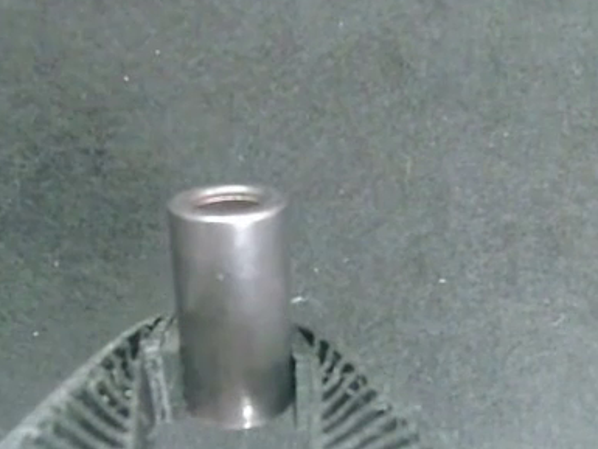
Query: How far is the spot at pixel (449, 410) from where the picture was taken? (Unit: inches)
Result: 7.4
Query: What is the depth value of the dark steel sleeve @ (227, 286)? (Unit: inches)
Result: 4.4
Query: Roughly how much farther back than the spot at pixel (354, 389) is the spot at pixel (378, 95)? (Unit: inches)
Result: 3.1
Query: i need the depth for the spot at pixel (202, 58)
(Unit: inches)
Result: 7.4
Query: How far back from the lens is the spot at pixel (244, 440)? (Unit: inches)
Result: 7.3
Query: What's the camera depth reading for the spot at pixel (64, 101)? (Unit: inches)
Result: 7.3
